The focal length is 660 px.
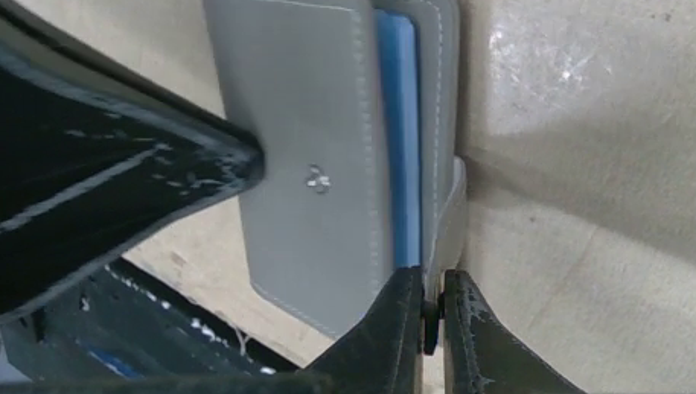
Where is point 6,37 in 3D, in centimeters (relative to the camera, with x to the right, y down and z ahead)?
(-6.5, -3.1, 13.7)

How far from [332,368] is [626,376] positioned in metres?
0.119

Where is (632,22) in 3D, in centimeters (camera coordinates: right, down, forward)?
(6.2, -3.8, 13.5)

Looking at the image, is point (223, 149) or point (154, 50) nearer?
point (223, 149)

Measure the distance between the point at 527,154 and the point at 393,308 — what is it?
0.070 m

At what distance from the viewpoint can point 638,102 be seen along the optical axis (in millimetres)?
141

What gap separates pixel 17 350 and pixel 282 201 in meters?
0.289

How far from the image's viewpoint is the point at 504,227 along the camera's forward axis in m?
0.178

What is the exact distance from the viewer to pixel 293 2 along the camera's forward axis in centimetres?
16.0

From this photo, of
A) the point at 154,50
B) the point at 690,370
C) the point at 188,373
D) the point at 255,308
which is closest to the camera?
the point at 690,370

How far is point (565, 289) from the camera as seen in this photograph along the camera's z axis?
0.175 metres

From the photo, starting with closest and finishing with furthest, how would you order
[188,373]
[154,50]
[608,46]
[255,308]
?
[608,46]
[154,50]
[255,308]
[188,373]

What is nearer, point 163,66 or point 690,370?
point 690,370

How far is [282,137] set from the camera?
0.186 m

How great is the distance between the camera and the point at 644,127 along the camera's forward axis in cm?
14.2

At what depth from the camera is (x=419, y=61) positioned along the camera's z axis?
159 mm

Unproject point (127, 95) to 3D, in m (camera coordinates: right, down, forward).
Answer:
(-0.050, -0.024, 0.161)

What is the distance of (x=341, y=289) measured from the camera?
0.645 feet

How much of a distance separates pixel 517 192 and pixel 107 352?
258 millimetres

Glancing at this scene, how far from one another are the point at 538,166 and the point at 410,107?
0.036 metres

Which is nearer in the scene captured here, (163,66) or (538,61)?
(538,61)

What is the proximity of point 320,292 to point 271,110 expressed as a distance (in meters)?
0.058

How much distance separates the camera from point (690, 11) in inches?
4.99
